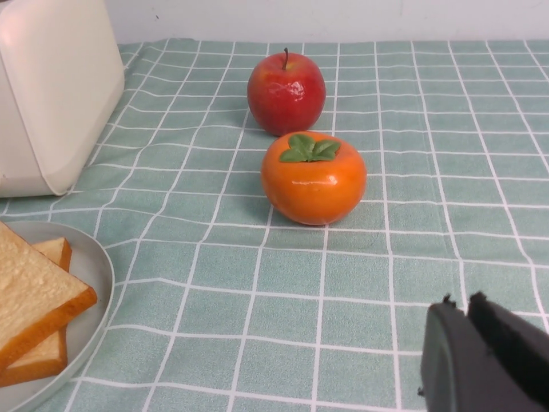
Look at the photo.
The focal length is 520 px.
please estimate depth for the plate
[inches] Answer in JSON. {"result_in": 15.5}
